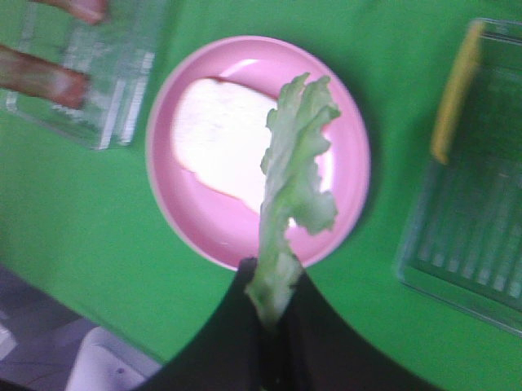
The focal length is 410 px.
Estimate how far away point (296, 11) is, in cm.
38.7
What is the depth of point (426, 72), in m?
0.348
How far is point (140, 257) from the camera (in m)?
0.446
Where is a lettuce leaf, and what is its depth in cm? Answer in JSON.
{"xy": [311, 211], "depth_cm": 9.3}
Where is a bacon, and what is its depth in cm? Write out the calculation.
Location: (26, 73)
Endpoints: (34, 95), (46, 60)
Span in pixels = sqrt((46 - 34)^2 + (95 - 60)^2) = 37 px
Real span ≈ 3.8 cm
Distance = focal length * real span / span in pixels = 410 * 3.8 / 37 = 42.1 cm
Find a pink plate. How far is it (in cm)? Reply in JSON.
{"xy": [210, 220], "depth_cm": 40.9}
